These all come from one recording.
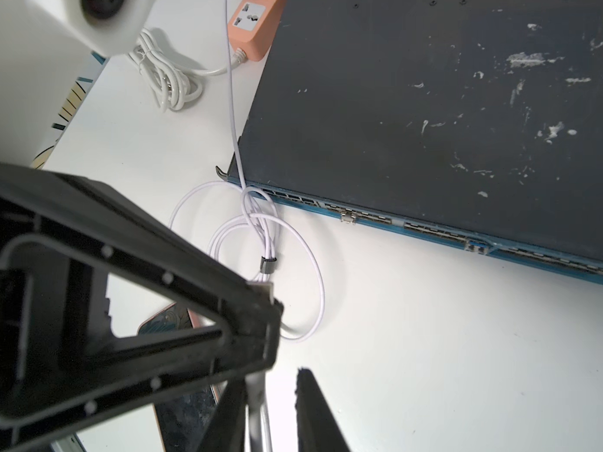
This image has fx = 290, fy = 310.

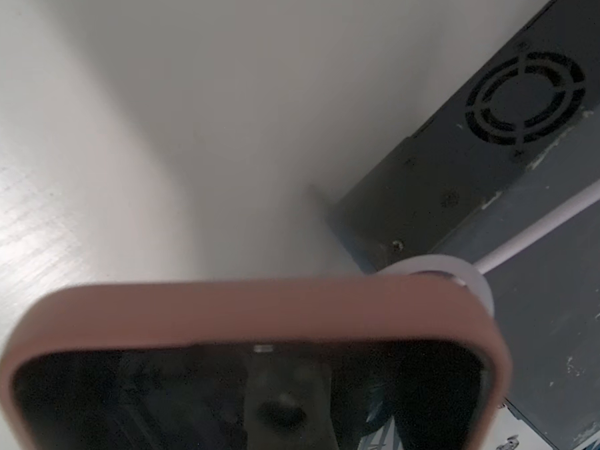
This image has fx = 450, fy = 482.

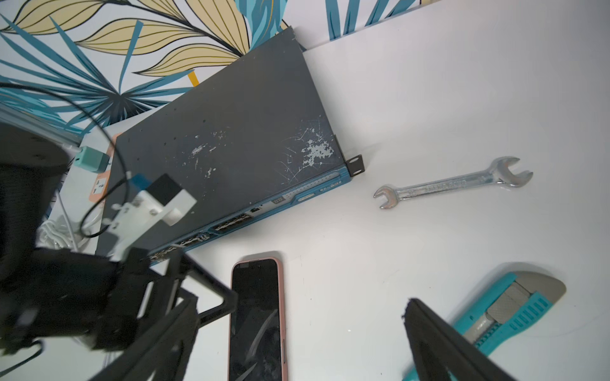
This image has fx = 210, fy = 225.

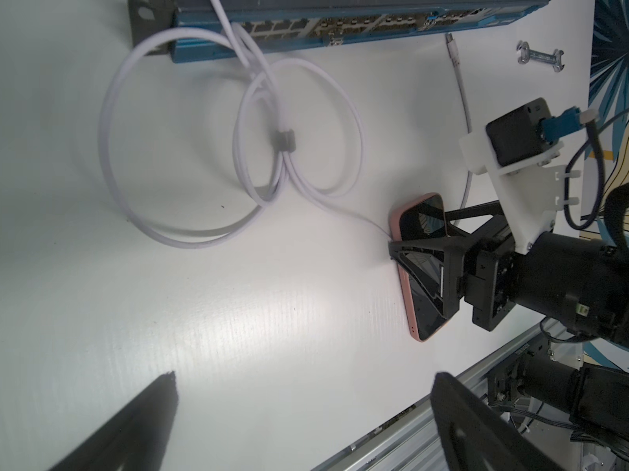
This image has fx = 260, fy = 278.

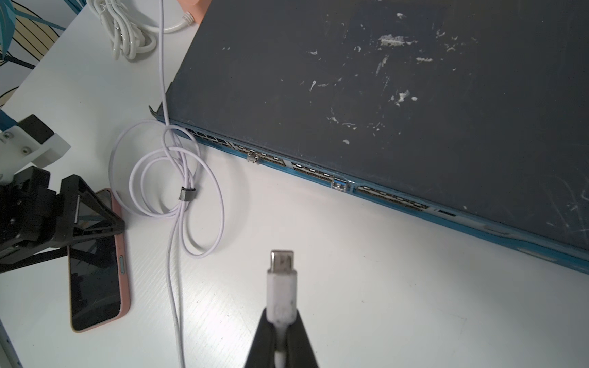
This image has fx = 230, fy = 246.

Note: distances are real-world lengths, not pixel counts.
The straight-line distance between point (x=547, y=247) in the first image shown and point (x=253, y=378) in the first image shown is 21.2 centimeters.
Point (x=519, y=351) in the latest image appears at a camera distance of 18.7 centimeters.
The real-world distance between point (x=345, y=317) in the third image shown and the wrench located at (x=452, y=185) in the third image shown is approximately 18.4 centimeters.
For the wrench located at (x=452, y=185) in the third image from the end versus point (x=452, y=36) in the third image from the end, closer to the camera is the wrench located at (x=452, y=185) in the third image from the end.
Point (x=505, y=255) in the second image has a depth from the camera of 17.3 centimeters.
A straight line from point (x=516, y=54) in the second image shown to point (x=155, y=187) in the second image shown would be 14.0 centimeters long.
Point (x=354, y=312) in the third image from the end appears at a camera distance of 23.5 centimeters.
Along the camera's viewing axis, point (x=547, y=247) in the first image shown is 21.0 centimeters out.
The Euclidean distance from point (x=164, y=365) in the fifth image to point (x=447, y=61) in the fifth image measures 38.3 centimeters.
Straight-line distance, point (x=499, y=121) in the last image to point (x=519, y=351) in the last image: 16.7 centimeters.
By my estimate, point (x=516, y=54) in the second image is 17.4 centimeters from the camera.
